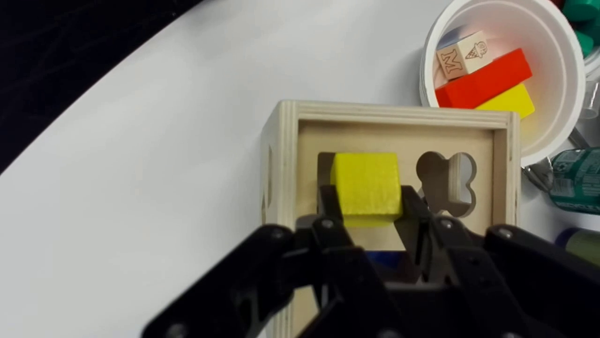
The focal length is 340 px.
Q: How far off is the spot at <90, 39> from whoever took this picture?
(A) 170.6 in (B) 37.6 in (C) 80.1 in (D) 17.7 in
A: B
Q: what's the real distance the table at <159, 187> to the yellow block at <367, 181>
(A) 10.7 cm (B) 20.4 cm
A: B
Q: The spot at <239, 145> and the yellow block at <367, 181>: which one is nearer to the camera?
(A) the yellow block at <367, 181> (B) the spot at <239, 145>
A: A
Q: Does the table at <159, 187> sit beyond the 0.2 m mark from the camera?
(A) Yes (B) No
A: A
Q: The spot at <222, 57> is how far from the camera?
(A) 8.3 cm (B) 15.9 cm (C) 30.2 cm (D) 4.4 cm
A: C
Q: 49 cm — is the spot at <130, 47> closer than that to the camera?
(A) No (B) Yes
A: A
